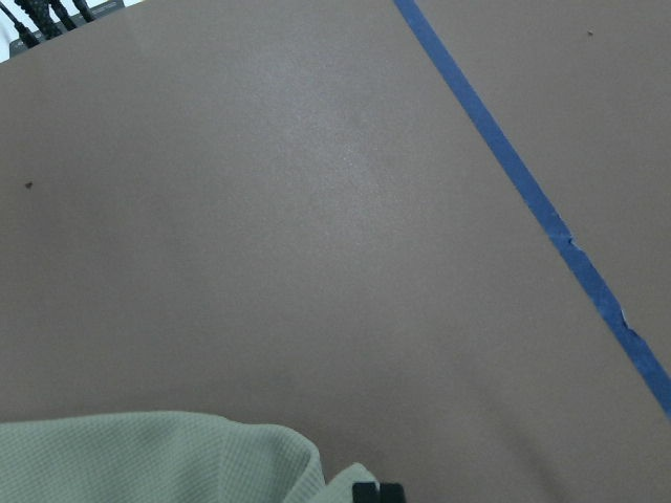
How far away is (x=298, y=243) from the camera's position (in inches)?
8.89

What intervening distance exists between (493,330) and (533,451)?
0.164 feet

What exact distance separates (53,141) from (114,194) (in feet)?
0.153

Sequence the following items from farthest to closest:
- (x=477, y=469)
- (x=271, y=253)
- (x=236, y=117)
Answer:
(x=236, y=117) > (x=271, y=253) > (x=477, y=469)

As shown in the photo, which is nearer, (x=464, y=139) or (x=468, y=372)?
(x=468, y=372)

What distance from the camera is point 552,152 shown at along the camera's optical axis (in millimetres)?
234

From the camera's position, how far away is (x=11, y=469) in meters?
0.200

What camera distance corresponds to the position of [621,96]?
24.1cm

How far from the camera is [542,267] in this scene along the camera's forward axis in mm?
218

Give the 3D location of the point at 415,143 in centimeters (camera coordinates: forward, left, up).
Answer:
(23.8, -3.9, 5.3)

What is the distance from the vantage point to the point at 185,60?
0.259 metres

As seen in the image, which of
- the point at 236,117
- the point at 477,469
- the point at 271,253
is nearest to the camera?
the point at 477,469

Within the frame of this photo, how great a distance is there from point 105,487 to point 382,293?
0.138 m

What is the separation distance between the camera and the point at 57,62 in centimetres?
26.2

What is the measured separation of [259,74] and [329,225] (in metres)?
0.092

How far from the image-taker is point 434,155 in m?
0.236

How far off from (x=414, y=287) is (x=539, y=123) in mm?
105

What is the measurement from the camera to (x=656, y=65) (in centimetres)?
24.5

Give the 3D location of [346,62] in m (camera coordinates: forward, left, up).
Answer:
(0.254, -0.005, 0.098)

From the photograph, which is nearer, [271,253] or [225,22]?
[271,253]

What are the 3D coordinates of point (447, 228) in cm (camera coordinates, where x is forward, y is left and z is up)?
(22.5, -5.1, 1.0)

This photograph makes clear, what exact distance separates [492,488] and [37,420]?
0.191 meters
